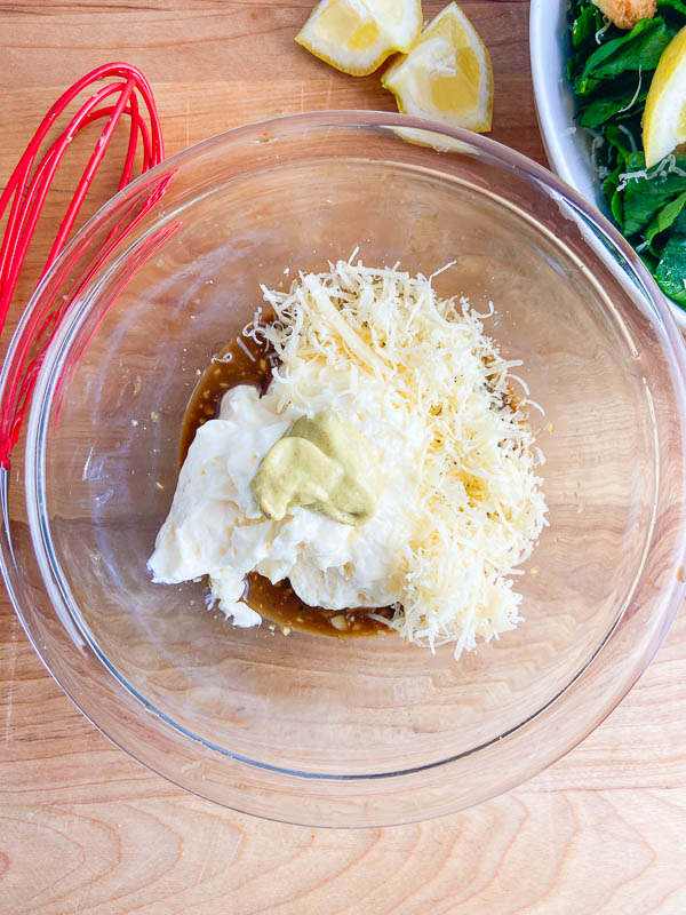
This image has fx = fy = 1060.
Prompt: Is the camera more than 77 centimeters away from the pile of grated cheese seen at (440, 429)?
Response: no

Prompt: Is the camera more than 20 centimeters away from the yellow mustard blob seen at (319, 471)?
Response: yes

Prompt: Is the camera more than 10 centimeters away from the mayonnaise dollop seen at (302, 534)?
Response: yes

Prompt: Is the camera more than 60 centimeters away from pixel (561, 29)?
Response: no

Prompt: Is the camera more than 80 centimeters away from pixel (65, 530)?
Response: no

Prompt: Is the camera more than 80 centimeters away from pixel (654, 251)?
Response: no

